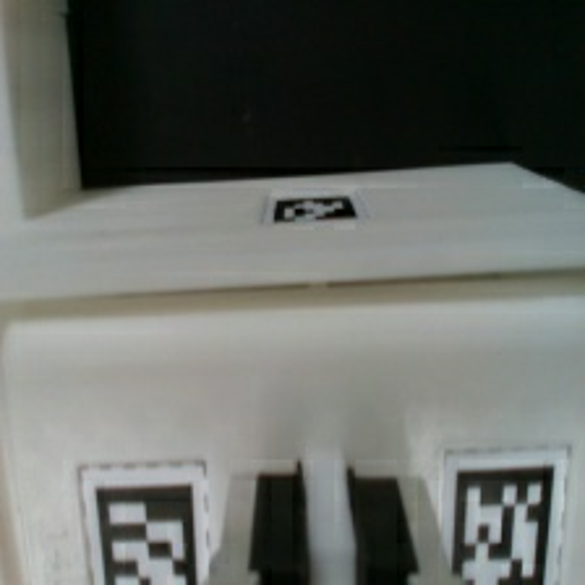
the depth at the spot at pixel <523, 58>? 4.9 inches.
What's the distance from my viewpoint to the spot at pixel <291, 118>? 5.0 inches.
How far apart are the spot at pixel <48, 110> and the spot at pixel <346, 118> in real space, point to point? 3.4 inches.
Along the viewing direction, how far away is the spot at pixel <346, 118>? 5.0 inches.
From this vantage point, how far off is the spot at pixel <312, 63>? 5.0 inches.
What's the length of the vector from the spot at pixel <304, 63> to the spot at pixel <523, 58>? 2.6 inches.
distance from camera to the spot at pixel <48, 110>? 4.6 inches.
